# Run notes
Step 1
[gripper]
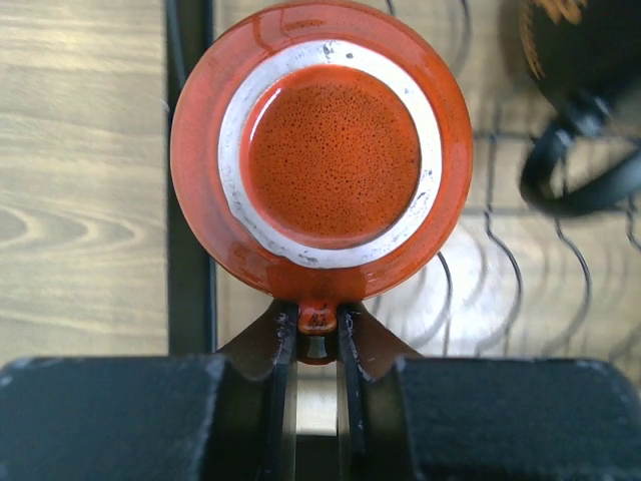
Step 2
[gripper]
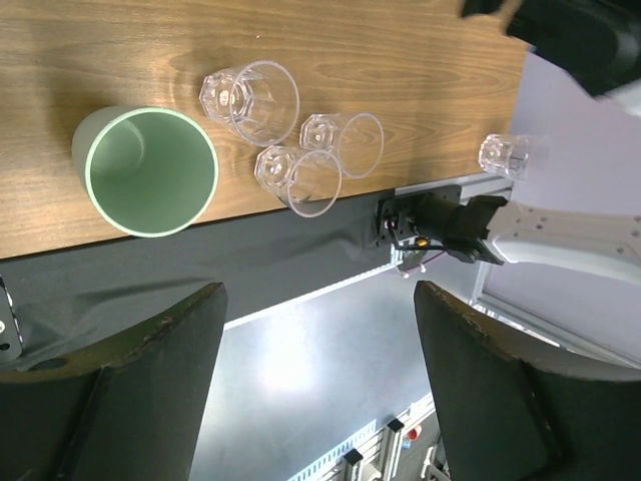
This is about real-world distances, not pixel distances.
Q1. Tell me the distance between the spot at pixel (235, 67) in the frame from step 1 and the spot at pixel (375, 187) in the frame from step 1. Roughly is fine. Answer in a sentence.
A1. distance from the spot at pixel (235, 67) in the frame from step 1 to the spot at pixel (375, 187) in the frame from step 1 is roughly 41 mm

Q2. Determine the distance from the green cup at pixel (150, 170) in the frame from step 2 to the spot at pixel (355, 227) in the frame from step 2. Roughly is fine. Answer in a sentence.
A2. Measured point to point, the green cup at pixel (150, 170) in the frame from step 2 and the spot at pixel (355, 227) in the frame from step 2 are 281 mm apart.

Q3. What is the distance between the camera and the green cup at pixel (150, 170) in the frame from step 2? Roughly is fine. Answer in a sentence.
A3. The depth at the green cup at pixel (150, 170) in the frame from step 2 is 316 mm.

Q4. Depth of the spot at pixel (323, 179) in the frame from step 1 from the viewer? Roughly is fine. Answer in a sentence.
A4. The estimated depth of the spot at pixel (323, 179) in the frame from step 1 from the camera is 94 mm.

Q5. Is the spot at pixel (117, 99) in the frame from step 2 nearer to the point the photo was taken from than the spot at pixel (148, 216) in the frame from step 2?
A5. No

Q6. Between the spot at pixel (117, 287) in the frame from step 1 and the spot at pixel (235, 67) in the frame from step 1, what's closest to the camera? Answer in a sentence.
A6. Of the spot at pixel (235, 67) in the frame from step 1 and the spot at pixel (117, 287) in the frame from step 1, the one nearer the lens is the spot at pixel (235, 67) in the frame from step 1.

